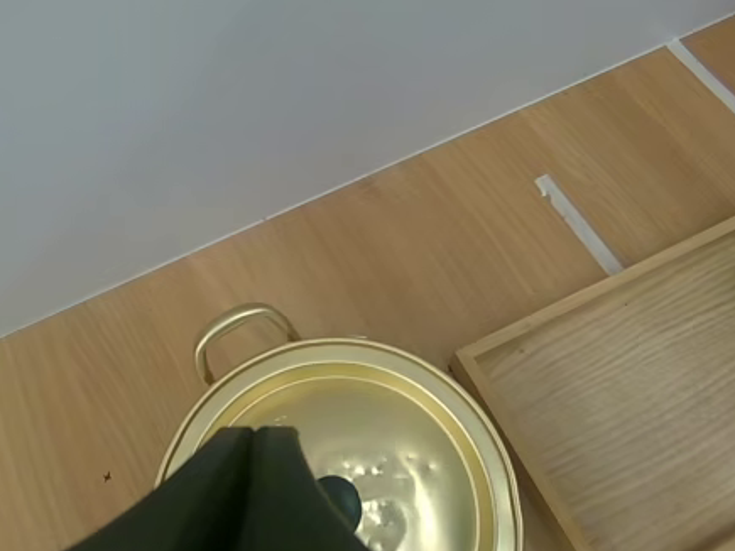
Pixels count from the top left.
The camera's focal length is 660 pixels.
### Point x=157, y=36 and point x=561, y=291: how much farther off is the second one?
Roughly 0.156 metres.

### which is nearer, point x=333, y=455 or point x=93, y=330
Point x=333, y=455.

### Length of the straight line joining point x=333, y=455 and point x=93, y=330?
Roughly 0.200 metres.

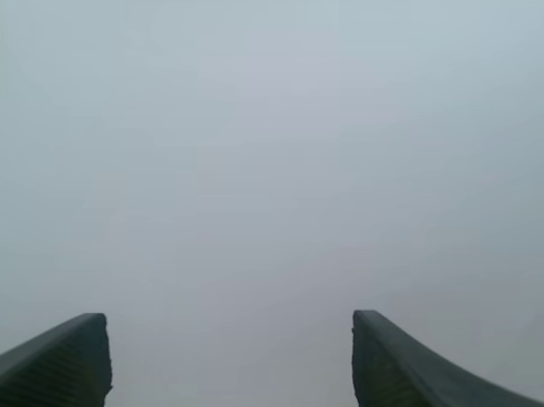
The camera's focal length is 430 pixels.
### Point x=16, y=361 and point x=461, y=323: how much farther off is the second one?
Roughly 0.347 metres.

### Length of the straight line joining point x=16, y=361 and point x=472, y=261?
Roughly 0.428 metres.

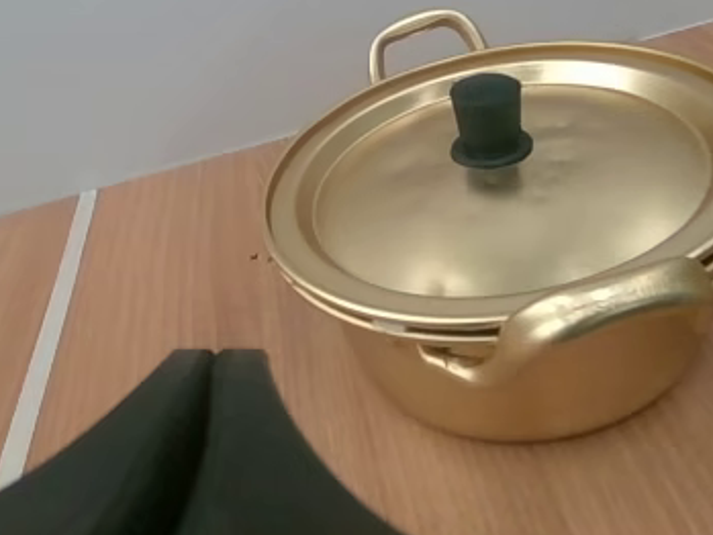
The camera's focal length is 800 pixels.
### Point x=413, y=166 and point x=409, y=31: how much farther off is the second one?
Roughly 0.067 metres.

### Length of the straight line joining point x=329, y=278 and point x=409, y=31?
Roughly 0.153 metres.

